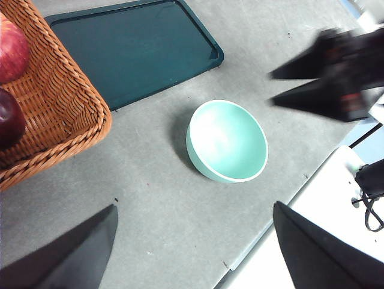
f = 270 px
estimated depth of the basket located at (60,120) ... 33 centimeters
depth reading for the bowl located at (228,141) ... 43 centimeters
range to the dark tray located at (132,51) ... 42 centimeters
range the bowl located at (228,141) to the basket located at (60,120) ... 24 centimeters
